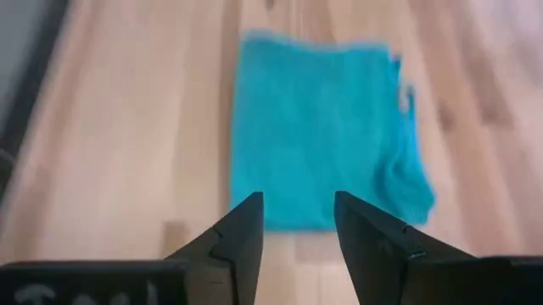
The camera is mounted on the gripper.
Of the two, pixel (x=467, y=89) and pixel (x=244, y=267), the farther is pixel (x=467, y=89).
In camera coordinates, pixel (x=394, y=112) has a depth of 21.8 cm.
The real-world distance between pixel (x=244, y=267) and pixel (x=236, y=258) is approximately 1.0 cm.
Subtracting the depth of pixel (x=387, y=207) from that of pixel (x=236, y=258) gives -12.7 cm.
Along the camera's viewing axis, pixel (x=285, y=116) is 21.3 cm out.
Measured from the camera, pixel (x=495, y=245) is 20.4 cm away.
